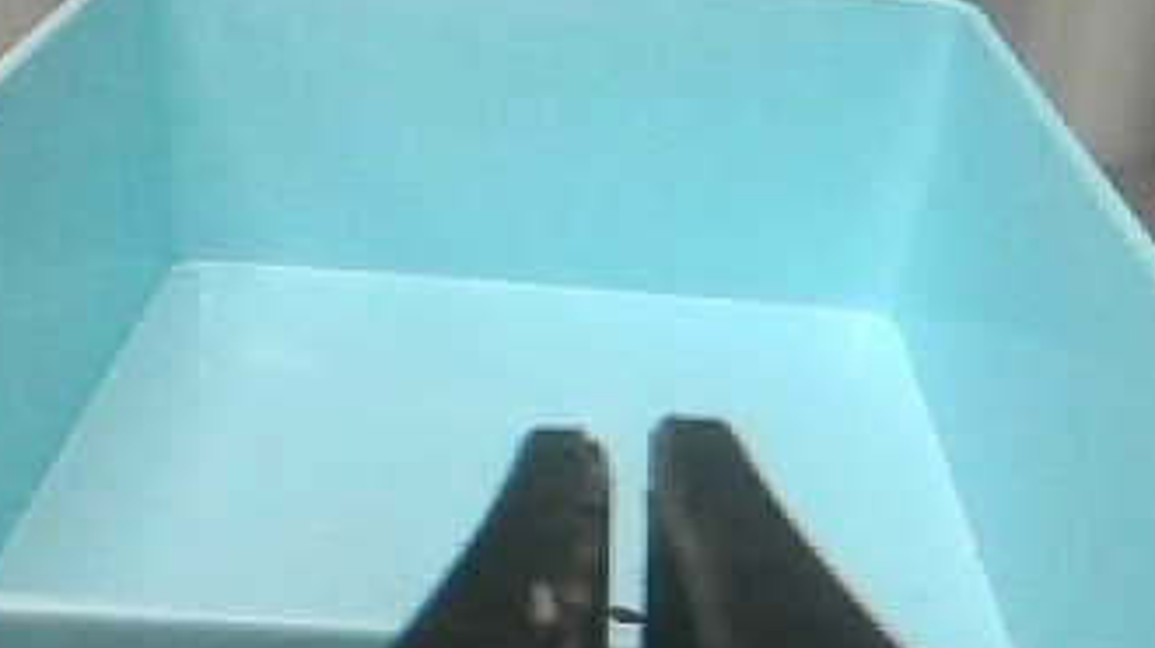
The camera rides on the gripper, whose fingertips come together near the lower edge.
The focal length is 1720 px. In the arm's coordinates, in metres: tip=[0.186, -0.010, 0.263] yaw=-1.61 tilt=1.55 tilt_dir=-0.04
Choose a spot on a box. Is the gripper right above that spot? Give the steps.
Box: pixel (78, 457)
Where the gripper would land: below the image
Gap right in the image: about -0.103 m
Gap up in the image: about 0.262 m
Image right, in the arm's axes = (cos(yaw), sin(yaw)) = (cos(-1.61), sin(-1.61)) = (-0.039, -0.999)
Image up, in the arm's axes = (-sin(yaw), cos(yaw)) = (0.999, -0.039)
Move = gap right * image right + gap up * image up = -0.103 * (-0.039, -0.999) + 0.262 * (0.999, -0.039) = (0.266, 0.093) m
New position = tip + move = (0.186, -0.010) + (0.266, 0.093) = (0.452, 0.083) m
Length of the move = sqrt(0.266^2 + 0.093^2) = 0.282 m
Lined up (within 0.02 m)? 0.282 >= 0.02, so no
